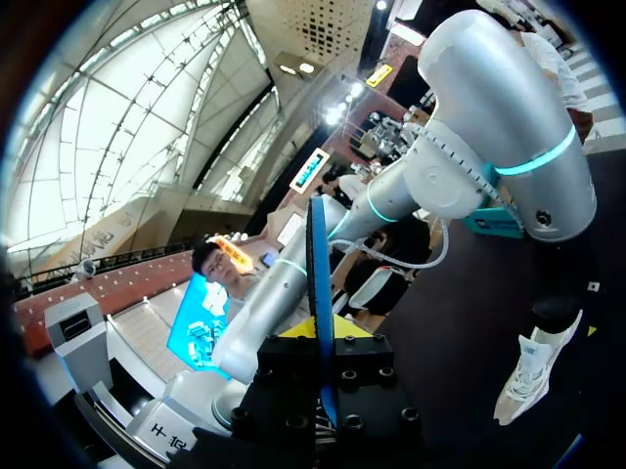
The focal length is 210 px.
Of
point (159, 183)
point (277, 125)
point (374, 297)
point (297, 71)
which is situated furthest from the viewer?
point (277, 125)

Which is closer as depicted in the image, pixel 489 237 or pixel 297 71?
pixel 489 237

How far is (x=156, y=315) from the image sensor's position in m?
2.027

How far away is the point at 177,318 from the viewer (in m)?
1.243

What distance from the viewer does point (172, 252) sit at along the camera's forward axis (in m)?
4.398

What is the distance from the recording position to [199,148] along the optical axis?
430.5 centimetres

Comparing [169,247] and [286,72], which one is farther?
[286,72]

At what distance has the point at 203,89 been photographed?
3.103m

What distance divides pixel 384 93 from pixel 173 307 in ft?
23.892

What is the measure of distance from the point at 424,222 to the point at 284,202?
6.429 m

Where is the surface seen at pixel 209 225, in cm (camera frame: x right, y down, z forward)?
(-388.7, -50.6, 606.2)

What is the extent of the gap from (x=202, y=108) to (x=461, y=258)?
18.233ft

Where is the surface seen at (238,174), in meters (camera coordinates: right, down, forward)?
(-2.976, -2.222, 6.230)

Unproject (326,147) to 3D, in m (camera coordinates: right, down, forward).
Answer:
(-0.019, -3.369, 6.898)

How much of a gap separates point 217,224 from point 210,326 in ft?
19.729

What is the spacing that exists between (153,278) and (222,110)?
14.554 feet

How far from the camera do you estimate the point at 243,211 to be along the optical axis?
7.286 metres

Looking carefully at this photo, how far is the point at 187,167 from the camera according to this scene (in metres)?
4.312

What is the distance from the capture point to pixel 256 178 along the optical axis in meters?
6.841

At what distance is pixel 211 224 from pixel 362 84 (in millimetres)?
6689

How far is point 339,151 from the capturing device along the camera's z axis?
6845 millimetres

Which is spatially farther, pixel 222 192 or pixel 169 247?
pixel 222 192

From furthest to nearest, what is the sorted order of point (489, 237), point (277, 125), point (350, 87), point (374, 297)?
1. point (277, 125)
2. point (350, 87)
3. point (374, 297)
4. point (489, 237)
